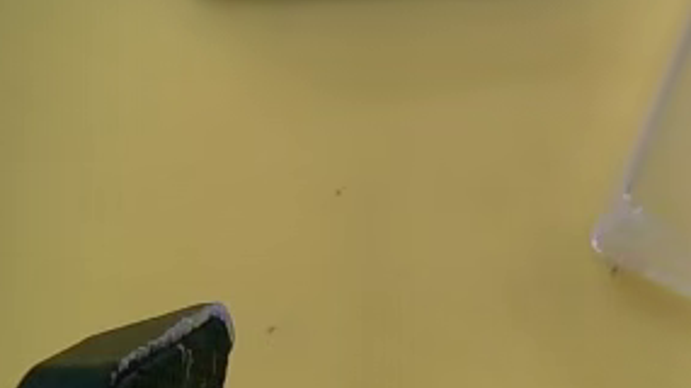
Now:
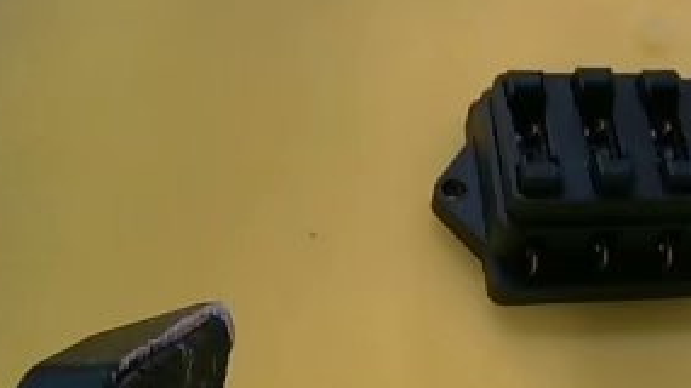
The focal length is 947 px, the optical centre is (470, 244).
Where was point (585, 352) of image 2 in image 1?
[289, 20]
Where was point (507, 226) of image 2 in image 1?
out of view
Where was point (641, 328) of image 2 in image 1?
out of view
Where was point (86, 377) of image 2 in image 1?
on the gripper
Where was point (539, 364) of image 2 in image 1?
[245, 32]
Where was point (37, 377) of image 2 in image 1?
on the gripper
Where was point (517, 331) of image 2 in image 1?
out of view
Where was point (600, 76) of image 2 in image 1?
out of view
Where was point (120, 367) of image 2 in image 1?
on the gripper
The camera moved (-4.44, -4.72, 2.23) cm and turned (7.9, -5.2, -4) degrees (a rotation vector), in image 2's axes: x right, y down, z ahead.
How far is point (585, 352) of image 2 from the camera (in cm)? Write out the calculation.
In image 1: (289, 20)
Lens distortion: small
Without the rotation = (289, 20) rotated by (-7.9, 5.2, 4) degrees = (391, 148)
Parallax in y = 148 - 352 = -204 px
Pixels from centre = 148 - 244 = -96 px
Depth = (focal length * move down - pixels from centre * move ahead) / parallax = (947 * (-4.72) - (-96) * 2.23) / (-204) = (-4469.84 - (-214.08)) / (-204) = -4255.76 / (-204) = 20.9 cm
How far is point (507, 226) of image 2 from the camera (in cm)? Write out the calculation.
In image 1: out of view, so can't triangulate
Depth: about 19.0 cm
